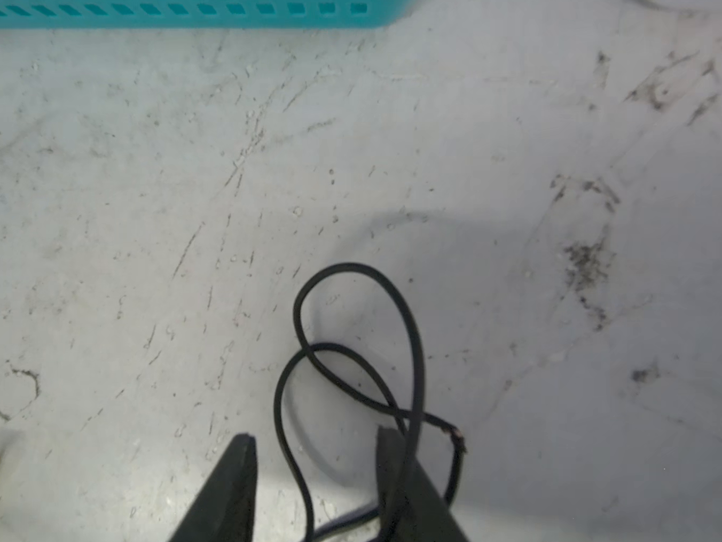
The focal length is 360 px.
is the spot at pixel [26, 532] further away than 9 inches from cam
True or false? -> False.
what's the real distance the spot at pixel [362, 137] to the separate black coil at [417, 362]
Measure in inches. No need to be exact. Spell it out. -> Three inches.
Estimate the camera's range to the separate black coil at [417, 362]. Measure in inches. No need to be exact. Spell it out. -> Five inches.
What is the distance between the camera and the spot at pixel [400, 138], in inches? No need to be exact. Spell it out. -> Five inches.
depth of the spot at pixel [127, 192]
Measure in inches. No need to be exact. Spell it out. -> Five inches.
